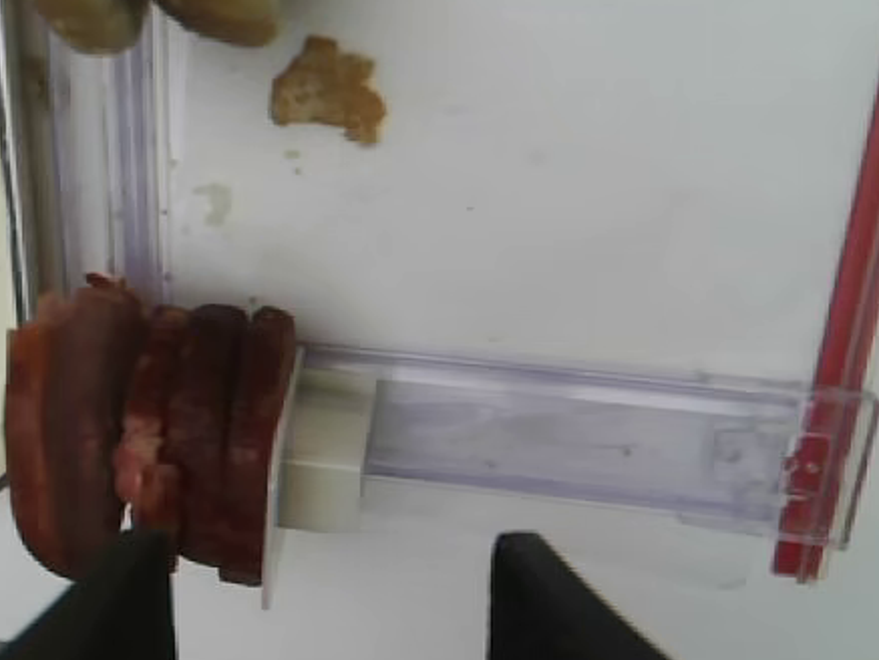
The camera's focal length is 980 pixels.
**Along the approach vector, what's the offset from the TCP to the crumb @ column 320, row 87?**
about 12.5 cm

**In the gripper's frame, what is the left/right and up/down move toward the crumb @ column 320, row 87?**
0.2 cm to the left, 4.6 cm up

